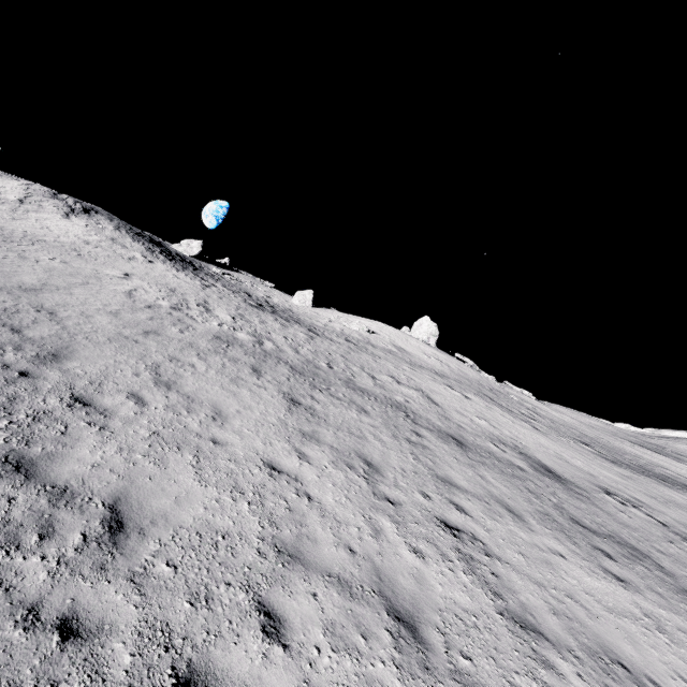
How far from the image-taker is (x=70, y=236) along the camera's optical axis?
2403 cm

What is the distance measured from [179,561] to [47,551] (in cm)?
144

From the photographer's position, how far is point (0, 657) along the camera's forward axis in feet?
9.61

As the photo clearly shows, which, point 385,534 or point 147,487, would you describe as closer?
point 147,487

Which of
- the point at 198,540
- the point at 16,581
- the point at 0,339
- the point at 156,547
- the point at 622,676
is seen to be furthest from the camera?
the point at 0,339

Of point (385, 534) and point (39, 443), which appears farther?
point (385, 534)

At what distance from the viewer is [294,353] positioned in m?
17.4

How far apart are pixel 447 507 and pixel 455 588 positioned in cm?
261

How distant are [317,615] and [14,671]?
298 centimetres

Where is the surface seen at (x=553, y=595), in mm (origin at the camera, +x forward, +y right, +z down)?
(6598, 4031, 4835)

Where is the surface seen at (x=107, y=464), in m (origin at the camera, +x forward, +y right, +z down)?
(5.61, -3.85, 1.97)

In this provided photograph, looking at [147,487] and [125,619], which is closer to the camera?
[125,619]

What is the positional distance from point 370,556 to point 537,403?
4113cm

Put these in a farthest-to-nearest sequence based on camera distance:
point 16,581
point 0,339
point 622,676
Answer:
point 0,339 > point 622,676 > point 16,581

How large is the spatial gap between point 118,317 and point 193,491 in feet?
32.1

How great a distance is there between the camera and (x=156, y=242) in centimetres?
3716

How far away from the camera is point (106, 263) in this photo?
21.2 meters

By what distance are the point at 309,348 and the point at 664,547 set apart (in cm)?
1622

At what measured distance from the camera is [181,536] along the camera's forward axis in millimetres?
4828

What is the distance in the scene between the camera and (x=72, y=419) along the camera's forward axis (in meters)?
6.35

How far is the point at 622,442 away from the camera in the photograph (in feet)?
110

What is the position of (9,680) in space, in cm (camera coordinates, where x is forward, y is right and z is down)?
(282, -274, 276)

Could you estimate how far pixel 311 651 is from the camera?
13.1ft
